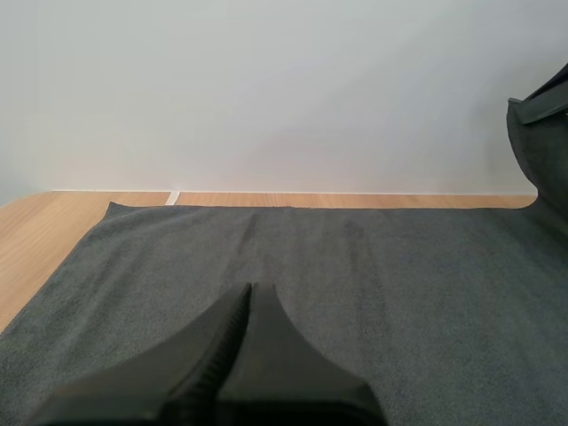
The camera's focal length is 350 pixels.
Of the point at 453,295 and the point at 309,46, the more distant from the viewpoint is the point at 309,46.
Looking at the point at 549,304 and the point at 376,61, the camera sits closer to the point at 549,304.
From where the picture was taken, the point at 254,49 is about 15.5 inches away.
The point at 157,84 appears at a camera distance of 16.2 inches.
Along the camera's viewing axis, the point at 477,310 is 12.1 inches out.
The point at 453,295 and the point at 254,49 sit about 13.3 inches from each other.
